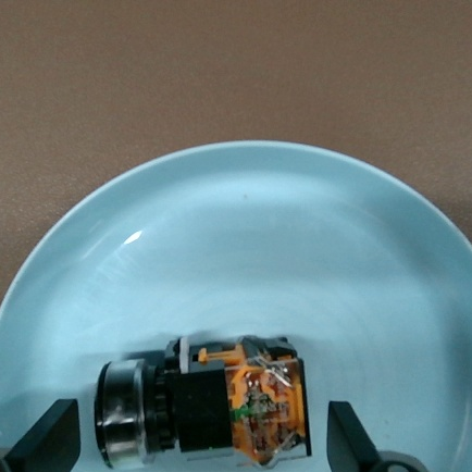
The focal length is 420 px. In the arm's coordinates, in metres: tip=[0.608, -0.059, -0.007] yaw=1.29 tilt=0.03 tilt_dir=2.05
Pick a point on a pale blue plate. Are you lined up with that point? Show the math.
Pale blue plate: pixel (259, 250)
Where the gripper would land: (203, 425)
Offset right in the image ≈ 0.023 m
Offset up in the image ≈ 0.068 m
Image right, in the arm's axes = (cos(yaw), sin(yaw)) = (cos(1.29), sin(1.29)) = (0.277, 0.961)
Image up, in the arm's axes = (-sin(yaw), cos(yaw)) = (-0.961, 0.277)
Move = offset right * image right + offset up * image up = 0.023 * (0.277, 0.961) + 0.068 * (-0.961, 0.277) = (-0.059, 0.041) m
New position = tip + move = (0.608, -0.059) + (-0.059, 0.041) = (0.549, -0.018) m
Distance to move = sqrt((-0.059)^2 + 0.041^2) = 0.072 m
Lined up (within 0.02 m)? 0.072 >= 0.02, so no
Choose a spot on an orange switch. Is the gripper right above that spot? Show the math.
Orange switch: pixel (214, 413)
Where the gripper would land: (203, 425)
Offset right in the image ≈ 0.006 m
Offset up in the image ≈ 0.018 m
Image right, in the arm's axes = (cos(yaw), sin(yaw)) = (cos(1.29), sin(1.29)) = (0.277, 0.961)
Image up, in the arm's axes = (-sin(yaw), cos(yaw)) = (-0.961, 0.277)
Move = offset right * image right + offset up * image up = 0.006 * (0.277, 0.961) + 0.018 * (-0.961, 0.277) = (-0.016, 0.011) m
New position = tip + move = (0.608, -0.059) + (-0.016, 0.011) = (0.592, -0.048) m
Distance to move = sqrt((-0.016)^2 + 0.011^2) = 0.019 m
Lined up (within 0.02 m)? 0.019 < 0.02, so yes
